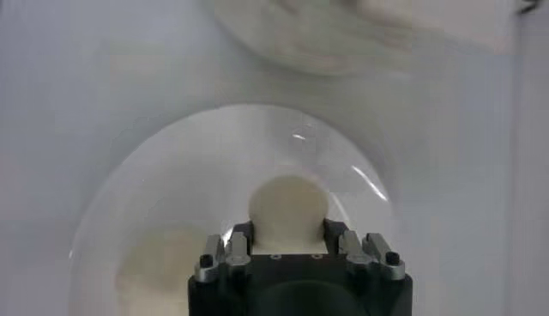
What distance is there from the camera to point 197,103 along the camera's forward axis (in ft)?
0.907

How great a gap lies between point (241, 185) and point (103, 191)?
0.386ft

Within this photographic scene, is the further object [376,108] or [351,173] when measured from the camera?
[376,108]

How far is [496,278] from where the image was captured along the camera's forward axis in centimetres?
37.7

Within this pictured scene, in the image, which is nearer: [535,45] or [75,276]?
[75,276]

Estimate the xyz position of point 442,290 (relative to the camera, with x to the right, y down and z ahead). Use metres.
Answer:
(0.208, 0.160, 0.352)

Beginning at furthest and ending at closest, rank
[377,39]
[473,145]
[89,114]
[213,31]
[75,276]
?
[473,145]
[377,39]
[213,31]
[89,114]
[75,276]

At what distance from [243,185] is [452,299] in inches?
12.14

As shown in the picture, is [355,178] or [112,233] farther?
[355,178]

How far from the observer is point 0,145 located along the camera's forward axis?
23.2 centimetres

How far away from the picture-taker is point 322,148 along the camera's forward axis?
0.289m

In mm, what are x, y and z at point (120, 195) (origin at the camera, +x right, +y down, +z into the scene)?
(-131, 27, 235)

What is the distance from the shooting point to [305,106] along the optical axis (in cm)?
30.8

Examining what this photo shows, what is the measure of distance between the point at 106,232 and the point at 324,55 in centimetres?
27.0

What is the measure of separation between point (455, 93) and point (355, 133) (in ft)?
0.521

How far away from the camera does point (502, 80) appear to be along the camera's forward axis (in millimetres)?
385

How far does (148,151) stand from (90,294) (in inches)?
4.94

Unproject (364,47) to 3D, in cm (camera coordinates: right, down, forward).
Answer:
(10.1, -13.3, 32.5)

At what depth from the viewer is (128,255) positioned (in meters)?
0.244

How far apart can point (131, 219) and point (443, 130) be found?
0.369 metres

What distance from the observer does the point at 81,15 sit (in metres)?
0.250

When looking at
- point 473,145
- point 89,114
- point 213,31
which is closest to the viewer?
point 89,114

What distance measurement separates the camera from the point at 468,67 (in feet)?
1.217
